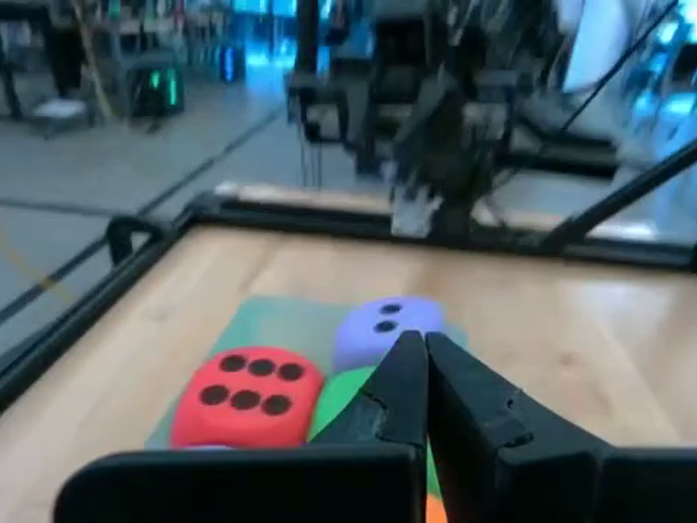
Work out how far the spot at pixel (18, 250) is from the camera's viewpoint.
Looks like 223.8 cm.
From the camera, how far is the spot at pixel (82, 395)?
I'd estimate 39.1 cm.
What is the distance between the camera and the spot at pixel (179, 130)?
I'd say 415.5 cm.
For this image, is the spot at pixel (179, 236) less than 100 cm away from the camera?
yep
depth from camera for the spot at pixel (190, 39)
It's about 491.2 cm away.
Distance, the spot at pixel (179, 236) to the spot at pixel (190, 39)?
Close to 501.4 cm.
